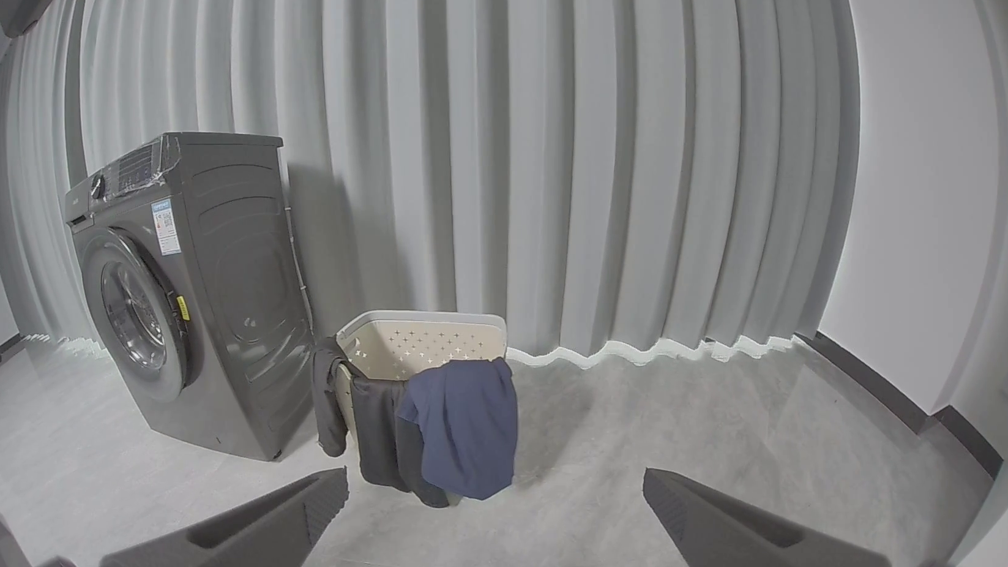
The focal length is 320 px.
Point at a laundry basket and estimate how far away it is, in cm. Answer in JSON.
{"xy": [387, 343], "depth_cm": 83.4}
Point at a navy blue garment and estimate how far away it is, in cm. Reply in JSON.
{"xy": [461, 406], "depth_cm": 52.2}
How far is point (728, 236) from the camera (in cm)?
100.4
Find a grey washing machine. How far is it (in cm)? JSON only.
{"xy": [196, 298], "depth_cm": 51.9}
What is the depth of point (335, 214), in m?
1.01
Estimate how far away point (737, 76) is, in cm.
71.9
